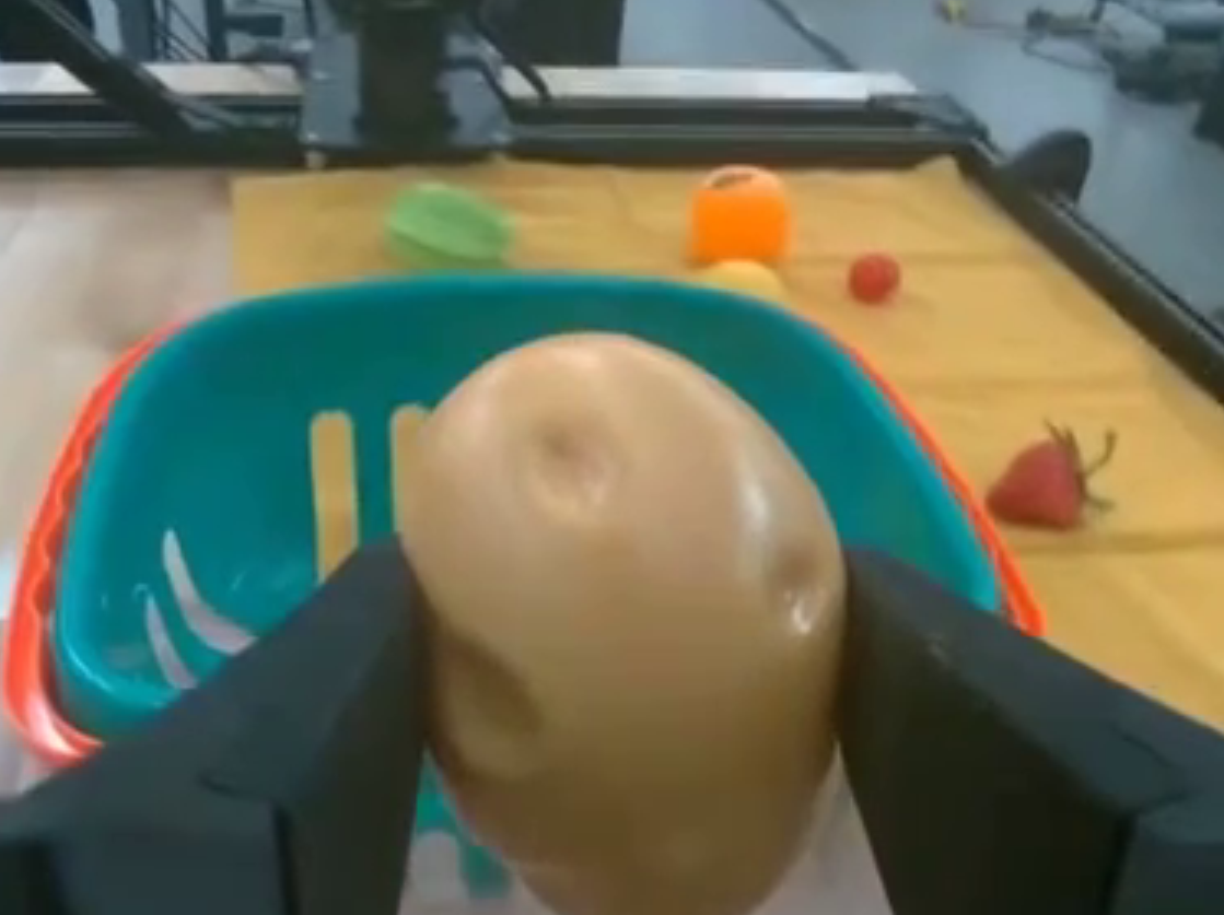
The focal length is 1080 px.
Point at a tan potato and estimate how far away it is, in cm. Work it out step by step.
Position in the image: (612, 516)
Opposite edges: (432, 672), (841, 608)
Size in the image = √((841 − 432)² + (672 − 608)²) = 414 px
Physical size ≈ 3.7 cm
Depth = focal length × physical size ÷ size in the image = 1080 × 3.7 ÷ 414 = 9.7 cm
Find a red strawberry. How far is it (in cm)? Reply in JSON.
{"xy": [1041, 500], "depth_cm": 41.3}
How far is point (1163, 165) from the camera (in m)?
3.21
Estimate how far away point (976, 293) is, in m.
0.57
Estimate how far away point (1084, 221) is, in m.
0.61
